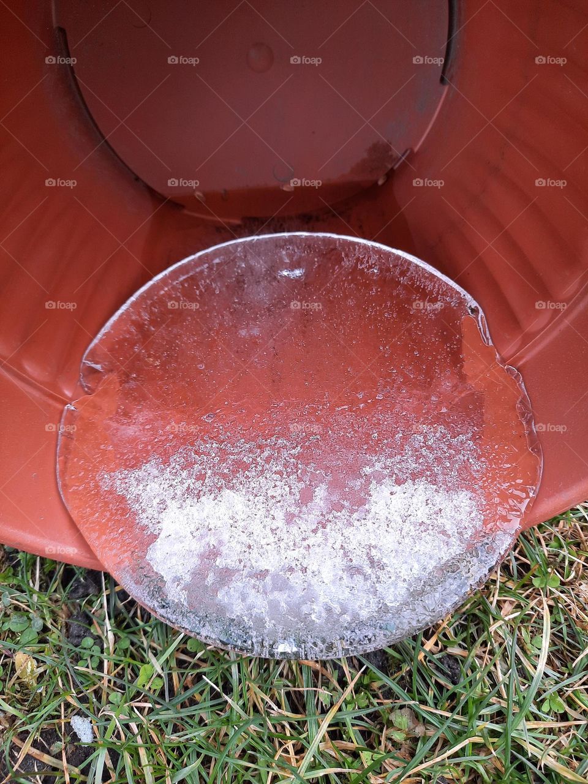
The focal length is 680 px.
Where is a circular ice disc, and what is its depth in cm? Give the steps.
Location: (298, 445)
Opposite edges: (63, 441), (537, 457)
Apparent span = sqrt((537 - 63)^2 + (457 - 441)^2) = 474 px
Physical span ≈ 24.5 cm
Depth = focal length * physical span / apparent span = 680 * 24.5 / 474 = 35.1 cm
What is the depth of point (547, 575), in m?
0.391
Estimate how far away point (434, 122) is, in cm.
39.6
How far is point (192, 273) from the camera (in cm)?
39.2
